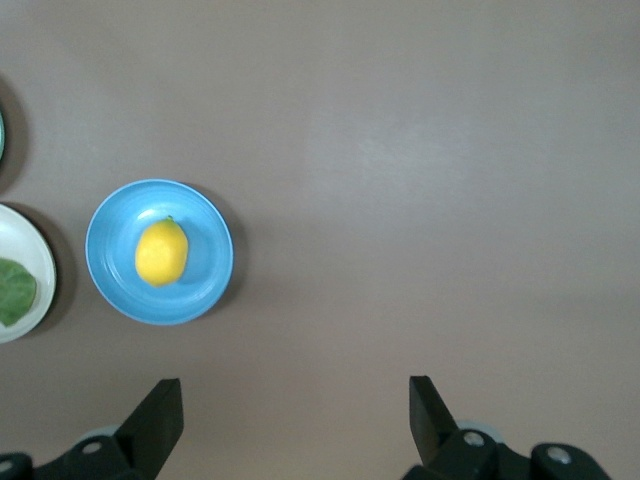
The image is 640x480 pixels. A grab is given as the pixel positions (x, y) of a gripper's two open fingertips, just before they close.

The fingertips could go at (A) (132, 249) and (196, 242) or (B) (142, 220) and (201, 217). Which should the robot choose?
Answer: A

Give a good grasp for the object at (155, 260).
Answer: [[133, 257], [196, 250]]

